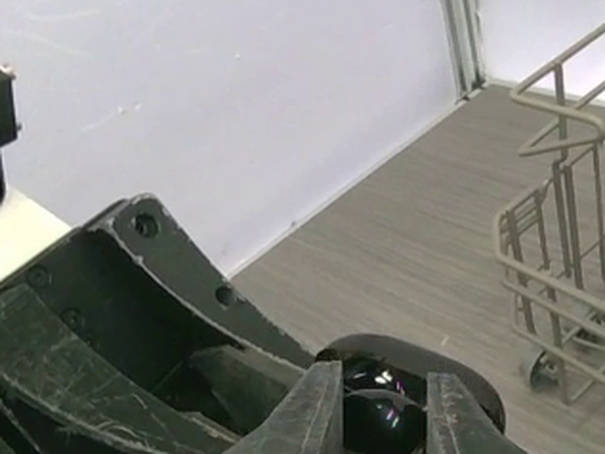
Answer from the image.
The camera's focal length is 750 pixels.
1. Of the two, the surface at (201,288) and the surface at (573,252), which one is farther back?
It would be the surface at (573,252).
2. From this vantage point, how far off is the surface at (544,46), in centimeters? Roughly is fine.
Looks like 87 centimeters.
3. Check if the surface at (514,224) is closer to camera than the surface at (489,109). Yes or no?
yes
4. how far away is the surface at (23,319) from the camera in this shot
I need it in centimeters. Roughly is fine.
Roughly 20 centimeters from the viewpoint.
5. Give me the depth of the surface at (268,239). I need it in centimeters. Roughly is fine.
About 85 centimeters.
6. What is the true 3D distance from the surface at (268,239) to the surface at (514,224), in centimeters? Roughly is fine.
About 44 centimeters apart.
